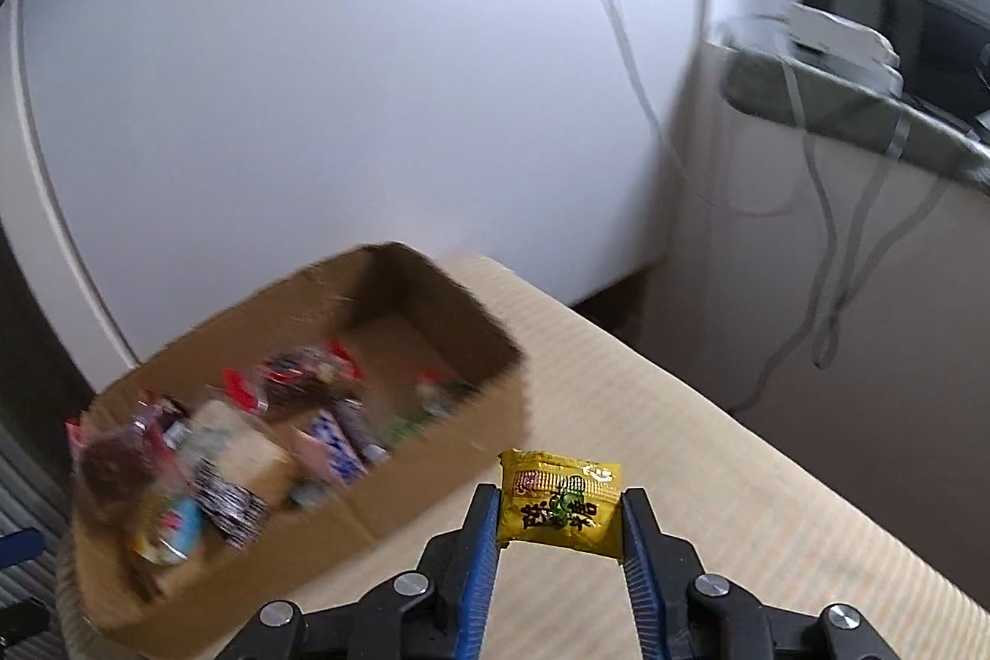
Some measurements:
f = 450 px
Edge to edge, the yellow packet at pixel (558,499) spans 3 centimeters.
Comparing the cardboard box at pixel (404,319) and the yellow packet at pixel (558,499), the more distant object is the cardboard box.
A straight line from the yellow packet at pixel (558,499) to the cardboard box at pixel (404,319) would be 24 centimeters long.
